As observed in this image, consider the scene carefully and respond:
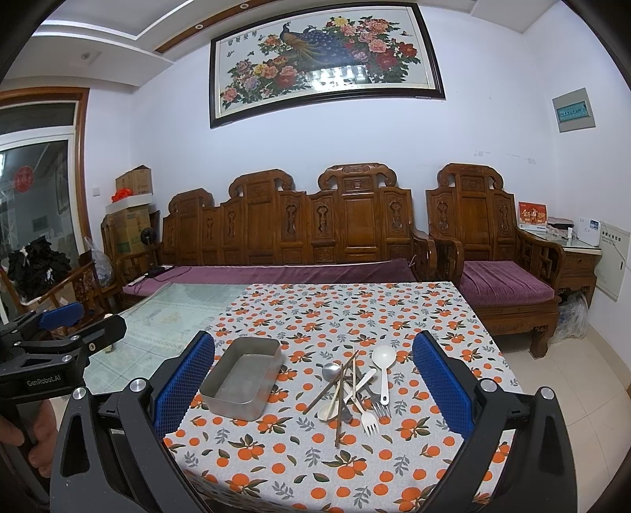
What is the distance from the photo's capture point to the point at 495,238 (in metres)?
1.300

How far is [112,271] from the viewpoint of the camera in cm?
152.7

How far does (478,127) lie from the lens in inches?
47.61

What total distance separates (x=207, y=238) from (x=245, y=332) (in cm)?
139.3

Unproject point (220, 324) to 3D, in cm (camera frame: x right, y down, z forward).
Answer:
(-30.5, 18.8, 73.6)

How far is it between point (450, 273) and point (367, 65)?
150.0cm

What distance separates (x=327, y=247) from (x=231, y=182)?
3.037ft

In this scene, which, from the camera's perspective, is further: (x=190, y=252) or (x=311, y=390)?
(x=190, y=252)

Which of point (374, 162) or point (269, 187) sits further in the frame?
point (269, 187)

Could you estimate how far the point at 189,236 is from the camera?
188.3 centimetres

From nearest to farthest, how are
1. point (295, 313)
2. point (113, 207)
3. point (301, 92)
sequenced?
point (295, 313) → point (301, 92) → point (113, 207)

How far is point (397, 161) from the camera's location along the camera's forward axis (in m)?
1.447

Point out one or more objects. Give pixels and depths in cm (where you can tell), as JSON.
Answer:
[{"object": "glass door", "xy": [35, 205]}, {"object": "metal tray", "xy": [240, 382], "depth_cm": 47.4}]

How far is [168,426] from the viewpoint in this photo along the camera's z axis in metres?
0.063

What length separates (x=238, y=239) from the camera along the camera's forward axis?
176.5cm

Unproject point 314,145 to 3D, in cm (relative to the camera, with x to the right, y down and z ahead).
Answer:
(0.4, -84.0, 154.1)

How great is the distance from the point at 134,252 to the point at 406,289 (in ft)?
6.874

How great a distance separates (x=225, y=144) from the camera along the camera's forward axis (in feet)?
5.497
